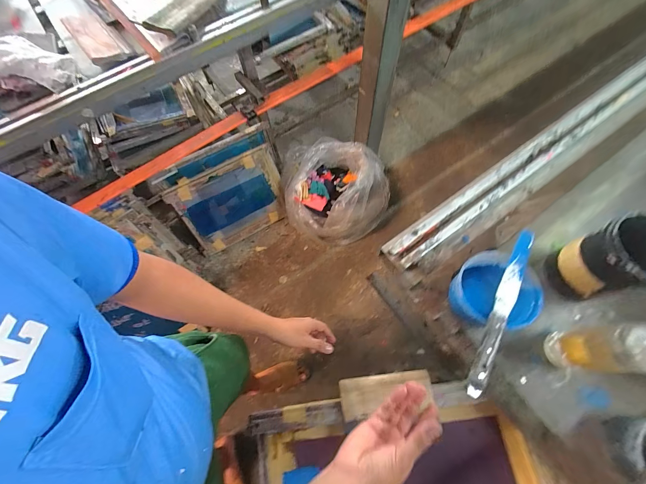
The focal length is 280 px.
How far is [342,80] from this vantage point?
1741mm

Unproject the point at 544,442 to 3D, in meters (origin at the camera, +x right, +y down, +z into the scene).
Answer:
(0.379, 0.343, 0.481)

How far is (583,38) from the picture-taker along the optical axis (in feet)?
4.98

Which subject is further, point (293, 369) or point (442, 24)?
point (442, 24)

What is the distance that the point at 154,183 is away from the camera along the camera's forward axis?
1.36 m

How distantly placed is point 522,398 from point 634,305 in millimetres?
231

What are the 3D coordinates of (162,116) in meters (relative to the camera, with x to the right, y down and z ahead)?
(-0.705, -0.550, 1.237)

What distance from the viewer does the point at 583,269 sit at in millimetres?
461

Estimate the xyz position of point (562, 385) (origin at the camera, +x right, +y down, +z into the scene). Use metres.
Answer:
(0.398, 0.238, 0.468)

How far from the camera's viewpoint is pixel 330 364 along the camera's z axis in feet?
4.11

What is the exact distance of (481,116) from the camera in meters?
1.50

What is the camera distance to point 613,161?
607 mm

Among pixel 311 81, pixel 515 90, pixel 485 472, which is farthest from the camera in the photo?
pixel 515 90

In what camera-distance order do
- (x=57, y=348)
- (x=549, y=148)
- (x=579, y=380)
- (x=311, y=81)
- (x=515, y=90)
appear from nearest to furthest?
(x=57, y=348)
(x=579, y=380)
(x=549, y=148)
(x=311, y=81)
(x=515, y=90)

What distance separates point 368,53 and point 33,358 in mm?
1228

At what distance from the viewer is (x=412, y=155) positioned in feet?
5.14

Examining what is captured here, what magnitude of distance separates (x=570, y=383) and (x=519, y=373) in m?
0.07

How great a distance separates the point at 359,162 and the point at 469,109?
2.375 ft

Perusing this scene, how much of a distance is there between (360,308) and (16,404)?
4.062 feet

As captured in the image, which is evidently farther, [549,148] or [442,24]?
[442,24]

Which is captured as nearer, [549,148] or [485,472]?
[485,472]

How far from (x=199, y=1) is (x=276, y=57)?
547 mm

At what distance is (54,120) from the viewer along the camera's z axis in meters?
1.12
